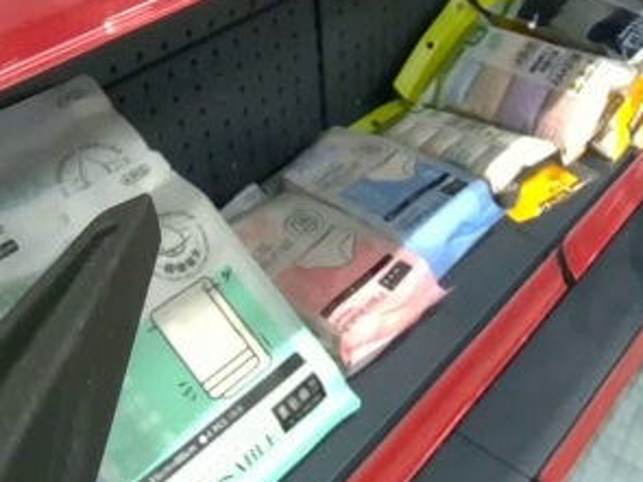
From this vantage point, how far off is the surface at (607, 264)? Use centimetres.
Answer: around 114.7cm
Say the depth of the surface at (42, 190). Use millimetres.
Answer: around 526mm
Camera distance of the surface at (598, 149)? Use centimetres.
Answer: around 74.0cm
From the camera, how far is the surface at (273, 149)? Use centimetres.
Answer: around 76.9cm
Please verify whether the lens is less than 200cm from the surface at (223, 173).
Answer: yes
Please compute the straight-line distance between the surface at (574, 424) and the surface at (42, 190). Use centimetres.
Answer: around 74.9cm
